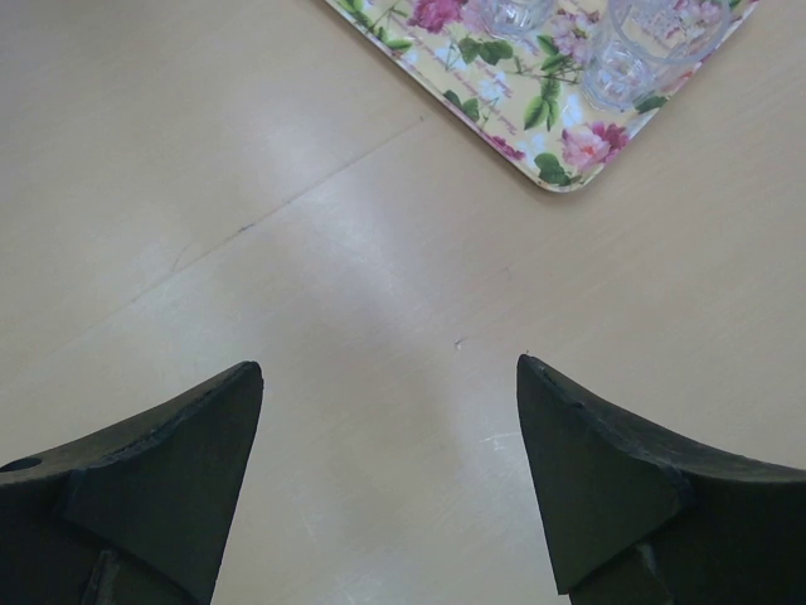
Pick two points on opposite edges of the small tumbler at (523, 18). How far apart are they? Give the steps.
Real size ≈ 4.2 cm
Edge pixels: (485, 18), (547, 18)
Size in the image = 547 - 485 = 62 px
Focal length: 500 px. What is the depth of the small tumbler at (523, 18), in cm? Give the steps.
Distance from the camera = focal length * real size / size in the image = 500 * 4.2 / 62 = 33.9 cm
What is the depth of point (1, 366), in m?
0.312
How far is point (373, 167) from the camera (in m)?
0.330
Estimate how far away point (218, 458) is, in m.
0.114
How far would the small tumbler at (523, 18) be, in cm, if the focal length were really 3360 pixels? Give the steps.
Distance from the camera = focal length * real size / size in the image = 3360 * 4.2 / 62 = 227.6 cm
